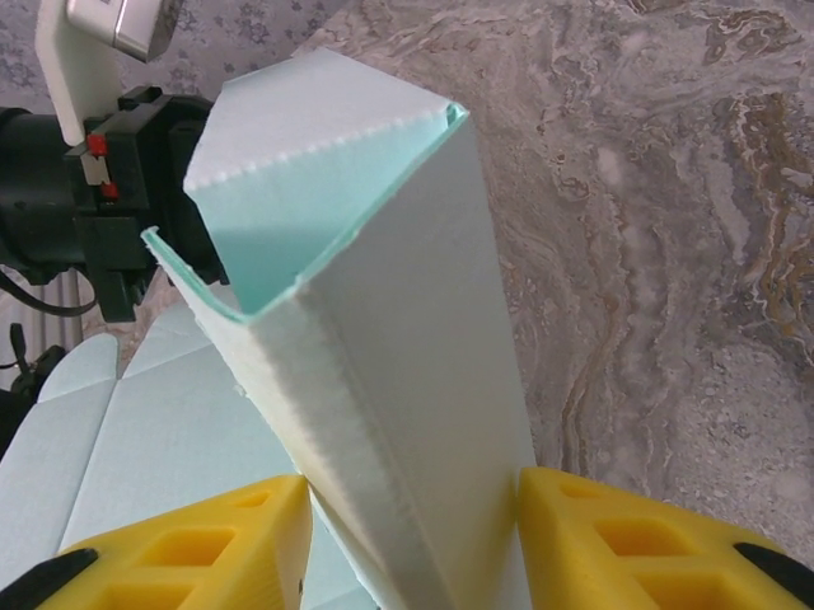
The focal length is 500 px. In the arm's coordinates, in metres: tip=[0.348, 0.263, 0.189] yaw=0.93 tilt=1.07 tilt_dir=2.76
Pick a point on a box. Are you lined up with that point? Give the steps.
Box: pixel (382, 318)
Going straight down, the gripper lands at: (574, 567)
Offset right in the image ≈ 0.019 m, after correcting for the viewing angle (in raw pixels, the point is left of the landing spot)
Offset up in the image ≈ 0.008 m
Image right, in the arm's axes = (cos(yaw), sin(yaw)) = (cos(0.93), sin(0.93)) = (0.598, 0.802)
Image up, in the arm's axes = (-sin(yaw), cos(yaw)) = (-0.802, 0.598)
Move = offset right * image right + offset up * image up = 0.019 * (0.598, 0.802) + 0.008 * (-0.802, 0.598) = (0.005, 0.020) m
New position = tip + move = (0.348, 0.263) + (0.005, 0.020) = (0.353, 0.283) m
Distance to move = sqrt(0.005^2 + 0.020^2) = 0.021 m
Lined up (within 0.02 m)? 0.021 >= 0.02, so no
